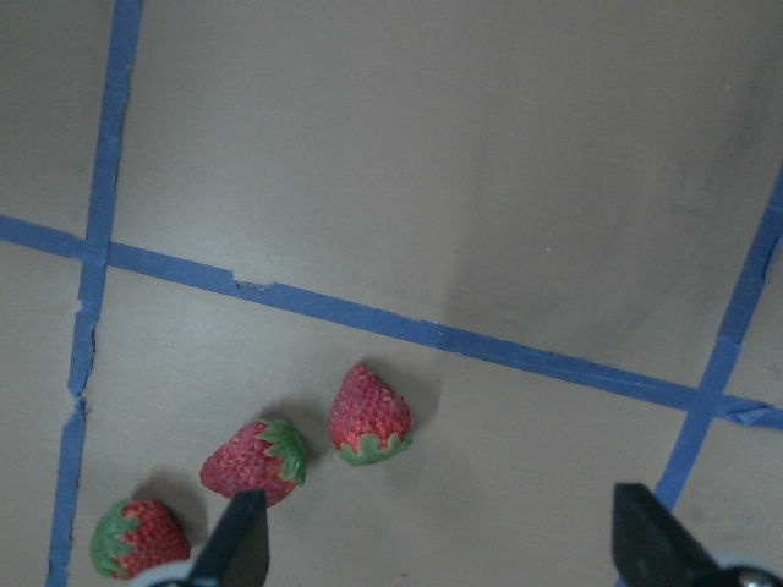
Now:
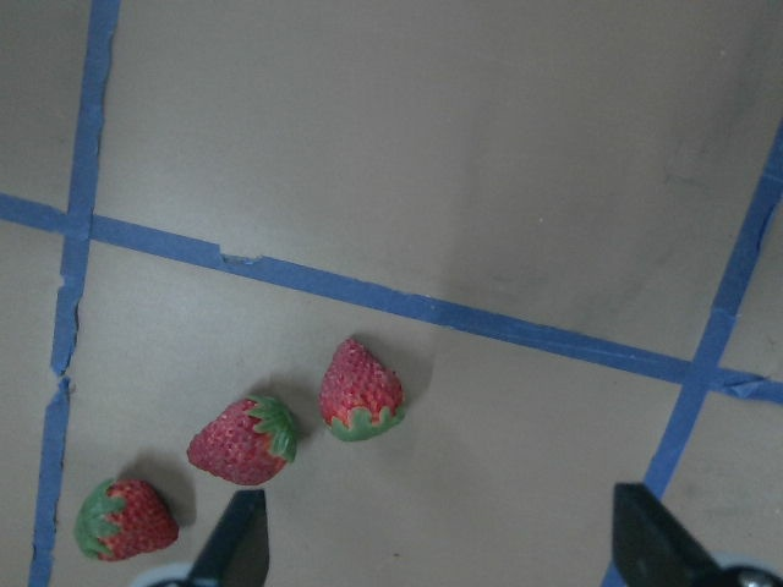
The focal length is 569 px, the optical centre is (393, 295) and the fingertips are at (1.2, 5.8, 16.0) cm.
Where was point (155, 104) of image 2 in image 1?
[172, 135]
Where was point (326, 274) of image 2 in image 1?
[336, 301]
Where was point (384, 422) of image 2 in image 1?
[392, 448]
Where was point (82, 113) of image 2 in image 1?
[101, 143]
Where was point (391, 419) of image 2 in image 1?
[399, 445]
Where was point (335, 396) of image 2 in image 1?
[345, 422]
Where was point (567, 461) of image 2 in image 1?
[572, 486]
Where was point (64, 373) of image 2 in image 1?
[80, 394]
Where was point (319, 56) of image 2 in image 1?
[331, 89]
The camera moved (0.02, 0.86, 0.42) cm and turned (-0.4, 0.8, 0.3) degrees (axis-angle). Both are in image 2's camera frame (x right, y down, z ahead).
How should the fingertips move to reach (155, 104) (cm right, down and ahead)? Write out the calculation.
Match in image 1: (172, 135)
Lens distortion: small
Corrected for the turn = (172, 135) rotated by (0.4, -0.8, -0.3) degrees = (162, 131)
Parallax in y = 131 - 104 = 27 px
Pixels from centre = 131 - 295 = -164 px
Depth = (focal length * move down - pixels from centre * move ahead) / parallax = (569 * 0.86 - (-164) * 0.42) / 27 = (489.34 - (-68.88)) / 27 = 558.22 / 27 = 20.7 cm
Right of the camera = (x - centre x) * depth / focal length = (155 - 393) * 20.7 / 569 = -8.7 cm
Down from the camera = (y - centre y) * depth / focal length = (104 - 295) * 20.7 / 569 = -6.9 cm
Offset = (right, down, depth) - fingertips = (-8.7, -6.9, 20.7) - (1.2, 5.8, 16.0) = (-9.9, -12.7, 4.7) cm
Between the fingers? no
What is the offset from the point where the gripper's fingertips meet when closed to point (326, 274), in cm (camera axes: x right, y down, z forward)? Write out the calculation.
Match in image 1: (336, 301)
Lens distortion: small
Corrected for the turn = (336, 301) rotated by (0.4, -0.8, -0.3) degrees = (328, 297)
Parallax in y = 297 - 274 = 23 px
Pixels from centre = 297 - 295 = 2 px
Depth = (focal length * move down - pixels from centre * move ahead) / parallax = (569 * 0.86 - 2 * 0.42) / 23 = (489.34 - 0.84) / 23 = 488.5 / 23 = 21.2 cm
Right of the camera = (x - centre x) * depth / focal length = (326 - 393) * 21.2 / 569 = -2.5 cm
Down from the camera = (y - centre y) * depth / focal length = (274 - 295) * 21.2 / 569 = -0.8 cm
Offset = (right, down, depth) - fingertips = (-2.5, -0.8, 21.2) - (1.2, 5.8, 16.0) = (-3.7, -6.6, 5.2) cm
Between the fingers? no
